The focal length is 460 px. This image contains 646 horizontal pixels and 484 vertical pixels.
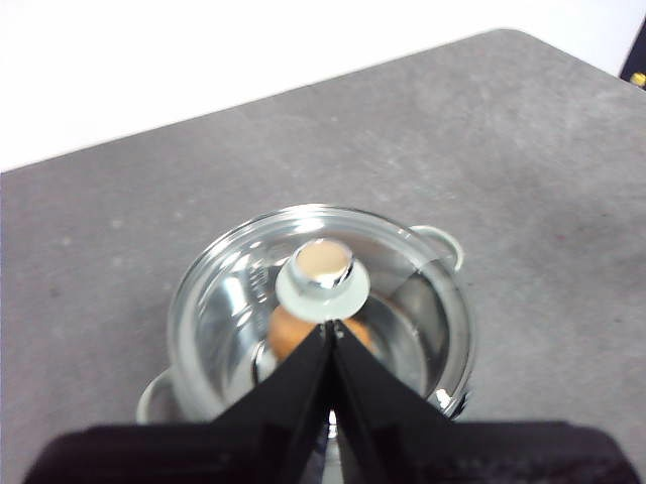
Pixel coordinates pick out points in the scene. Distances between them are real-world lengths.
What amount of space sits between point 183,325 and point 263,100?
0.578 metres

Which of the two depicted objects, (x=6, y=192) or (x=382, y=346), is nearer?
(x=382, y=346)

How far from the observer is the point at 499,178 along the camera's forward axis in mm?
698

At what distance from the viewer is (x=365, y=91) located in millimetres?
864

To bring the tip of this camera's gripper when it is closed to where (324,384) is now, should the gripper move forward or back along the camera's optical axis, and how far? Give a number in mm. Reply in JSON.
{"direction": "back", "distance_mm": 27}

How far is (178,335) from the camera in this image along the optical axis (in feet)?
1.159

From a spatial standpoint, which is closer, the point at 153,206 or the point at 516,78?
the point at 153,206

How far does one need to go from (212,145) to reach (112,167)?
153mm

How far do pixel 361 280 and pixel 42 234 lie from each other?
0.483 meters

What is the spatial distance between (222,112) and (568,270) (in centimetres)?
60.1

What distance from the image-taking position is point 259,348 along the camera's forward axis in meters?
0.445

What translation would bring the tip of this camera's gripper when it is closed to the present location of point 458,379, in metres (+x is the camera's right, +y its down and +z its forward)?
(0.095, 0.075, 0.208)

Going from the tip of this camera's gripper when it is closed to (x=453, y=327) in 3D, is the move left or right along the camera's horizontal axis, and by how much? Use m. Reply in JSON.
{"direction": "right", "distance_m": 0.101}

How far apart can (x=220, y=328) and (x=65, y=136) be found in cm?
48.3

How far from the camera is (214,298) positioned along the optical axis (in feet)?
1.315

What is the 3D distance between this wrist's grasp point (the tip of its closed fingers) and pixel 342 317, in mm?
193

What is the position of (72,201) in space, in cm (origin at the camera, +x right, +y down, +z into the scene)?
(-36.4, -5.9, 64.9)

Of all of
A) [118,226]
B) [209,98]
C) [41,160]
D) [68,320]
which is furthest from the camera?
[209,98]

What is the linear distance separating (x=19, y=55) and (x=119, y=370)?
0.438 metres

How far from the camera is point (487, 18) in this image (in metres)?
1.029

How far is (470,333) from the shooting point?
36.5cm

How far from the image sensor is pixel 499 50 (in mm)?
983

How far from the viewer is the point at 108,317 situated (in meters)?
0.520

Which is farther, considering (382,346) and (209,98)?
(209,98)

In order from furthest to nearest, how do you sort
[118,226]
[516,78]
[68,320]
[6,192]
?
[516,78]
[6,192]
[118,226]
[68,320]

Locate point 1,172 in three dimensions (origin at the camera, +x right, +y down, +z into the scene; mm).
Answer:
(-489, -104, 683)

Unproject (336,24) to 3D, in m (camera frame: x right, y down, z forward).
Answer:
(0.011, -0.397, 0.836)
